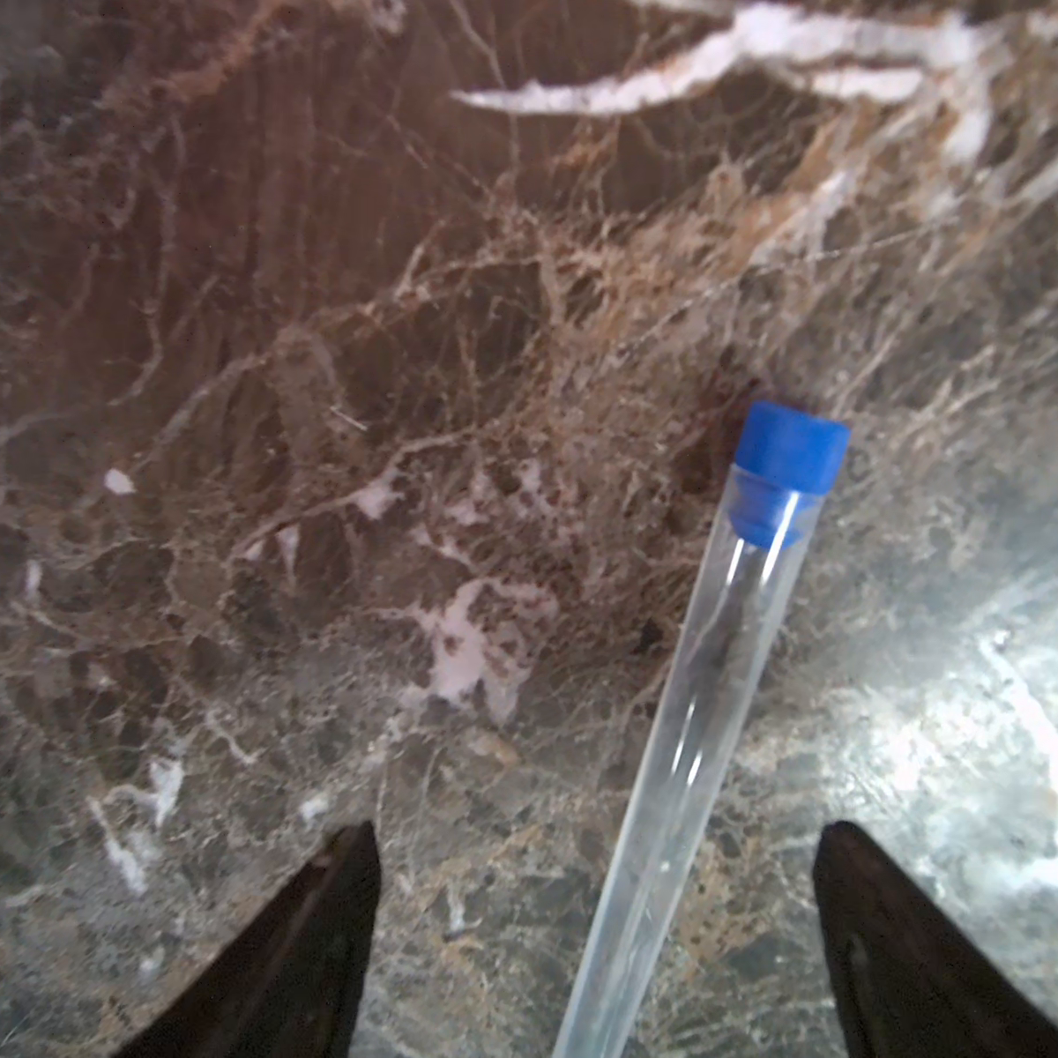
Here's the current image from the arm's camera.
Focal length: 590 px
> Actual length of the blue stopper, please. Use cm. Round it. Tell me briefly.
Lengthwise, the blue stopper comes in at around 2 cm.
> Depth reading at the blue stopper? Use cm. Round it. Tell me briefly.
From the viewpoint of this photo, the blue stopper is 9 cm away.
